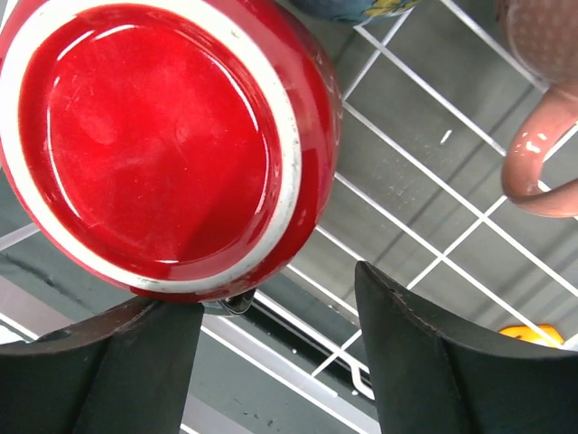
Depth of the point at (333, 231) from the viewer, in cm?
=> 20.4 cm
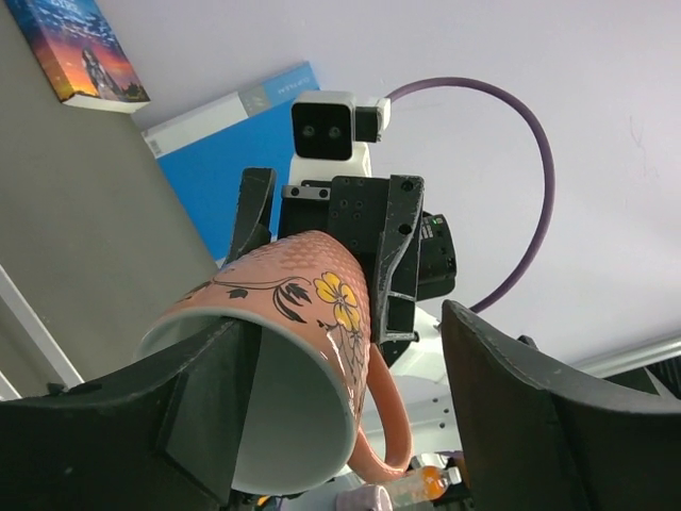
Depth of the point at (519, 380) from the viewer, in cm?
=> 7.7 cm
